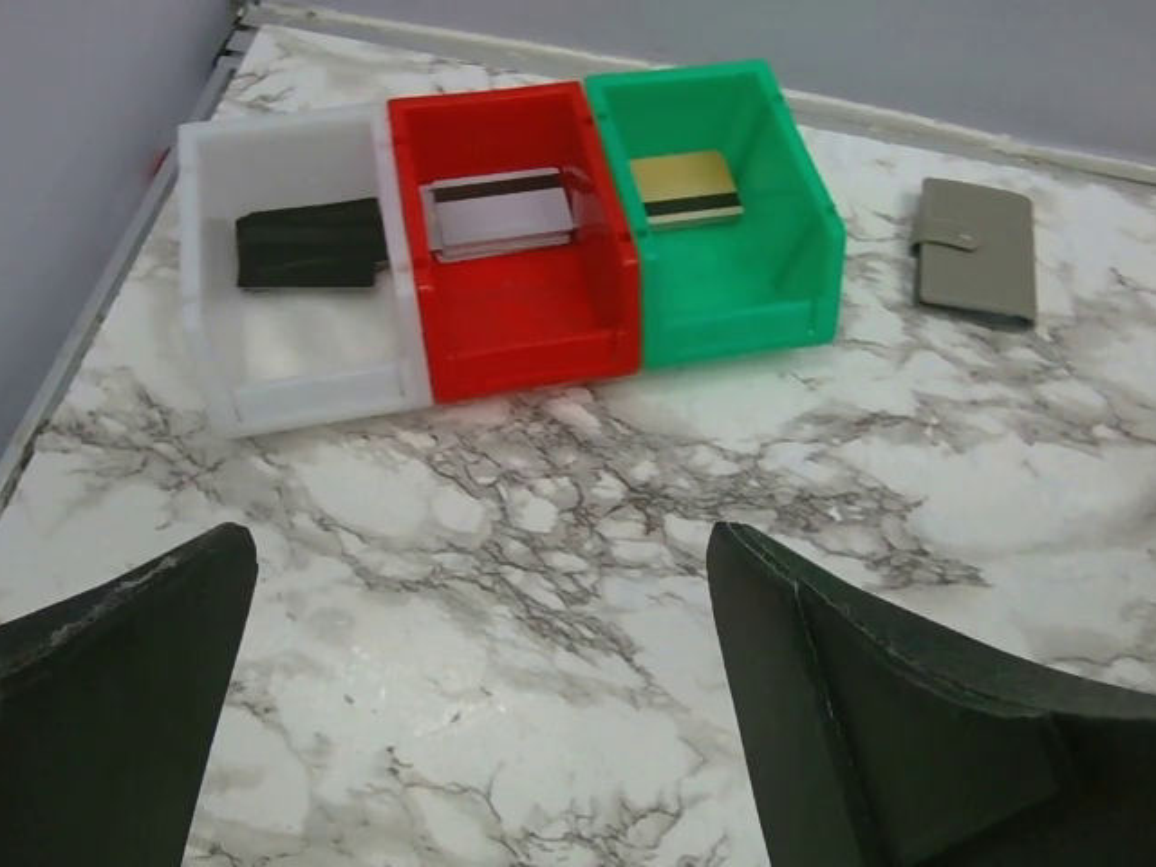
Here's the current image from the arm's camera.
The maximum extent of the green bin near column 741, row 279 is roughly 18.4 centimetres.
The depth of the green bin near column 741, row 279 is 51.3 centimetres.
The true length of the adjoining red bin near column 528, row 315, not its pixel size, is 18.5 centimetres.
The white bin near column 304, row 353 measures 11.9 centimetres across.
